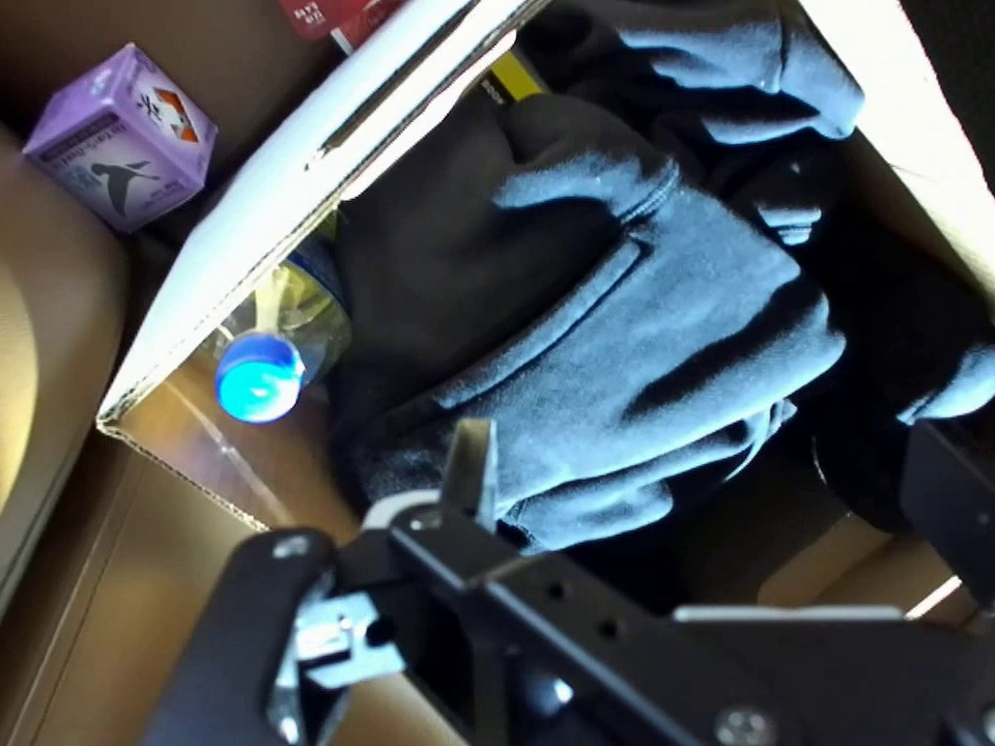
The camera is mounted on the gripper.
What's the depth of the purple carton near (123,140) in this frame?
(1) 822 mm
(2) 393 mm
(2)
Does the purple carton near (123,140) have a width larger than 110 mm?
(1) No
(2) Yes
(1)
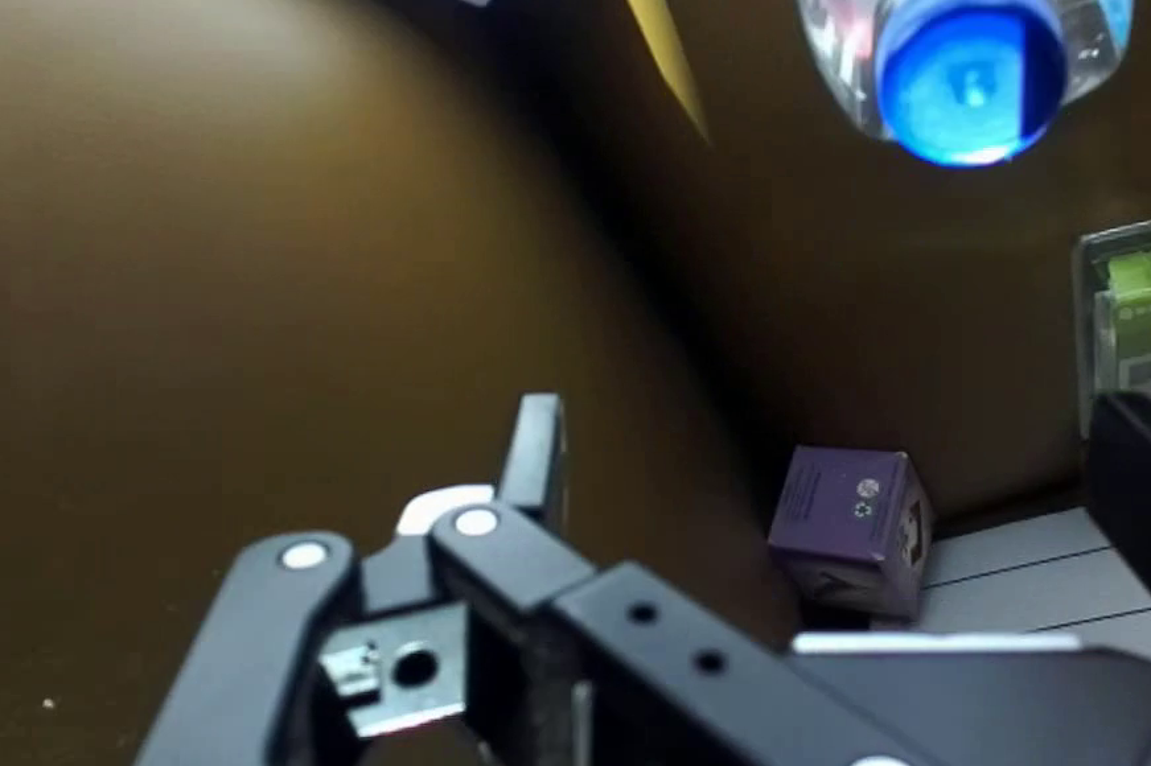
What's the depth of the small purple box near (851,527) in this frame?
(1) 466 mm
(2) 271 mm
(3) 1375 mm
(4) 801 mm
(1)
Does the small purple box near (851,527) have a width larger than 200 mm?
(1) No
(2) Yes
(1)
